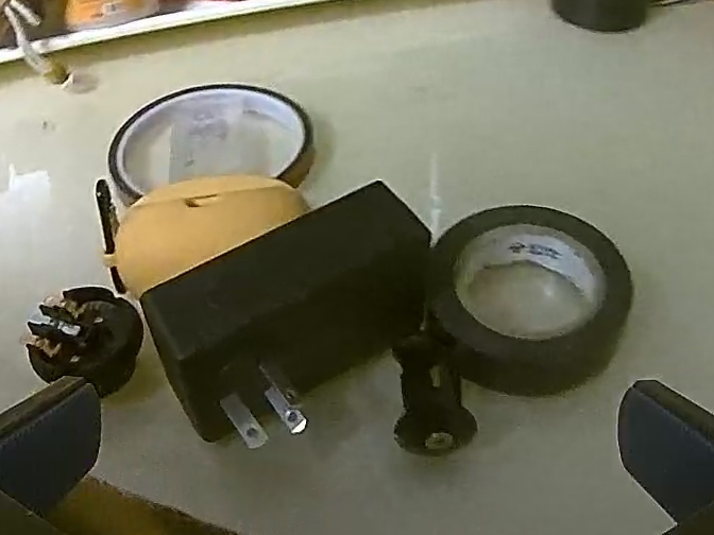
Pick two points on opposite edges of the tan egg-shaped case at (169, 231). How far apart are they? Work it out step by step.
Real size ≈ 6.4 cm
Edge pixels: (109, 262), (274, 178)
Size in pixels = √((274 - 109)² + (262 - 178)²) = 185 px
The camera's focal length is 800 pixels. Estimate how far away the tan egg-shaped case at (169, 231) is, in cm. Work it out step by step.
Depth = focal length · real size / size in pixels = 800 · 6.4 / 185 = 27.7 cm
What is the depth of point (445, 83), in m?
0.38
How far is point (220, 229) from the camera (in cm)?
25.5
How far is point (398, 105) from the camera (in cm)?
37.1
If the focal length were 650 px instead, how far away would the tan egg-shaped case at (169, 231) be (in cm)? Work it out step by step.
Depth = focal length · real size / size in pixels = 650 · 6.4 / 185 = 22.5 cm
